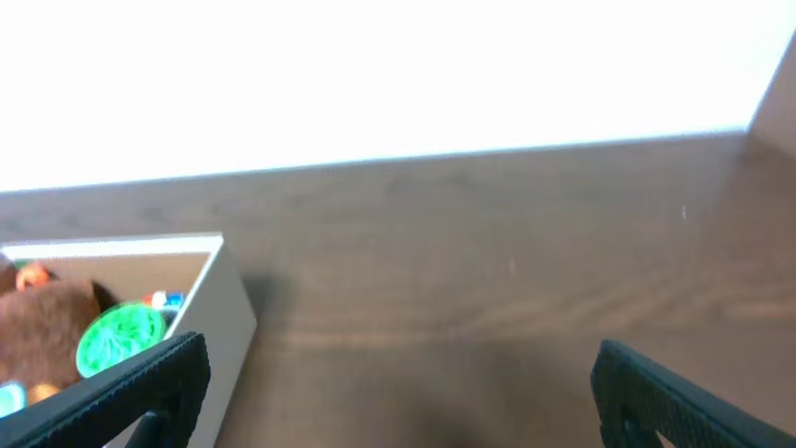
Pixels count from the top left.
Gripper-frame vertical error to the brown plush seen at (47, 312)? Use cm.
down by 10.0 cm
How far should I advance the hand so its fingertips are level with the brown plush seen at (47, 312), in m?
0.151 m
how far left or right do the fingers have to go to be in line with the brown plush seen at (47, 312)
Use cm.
left by 24.0 cm
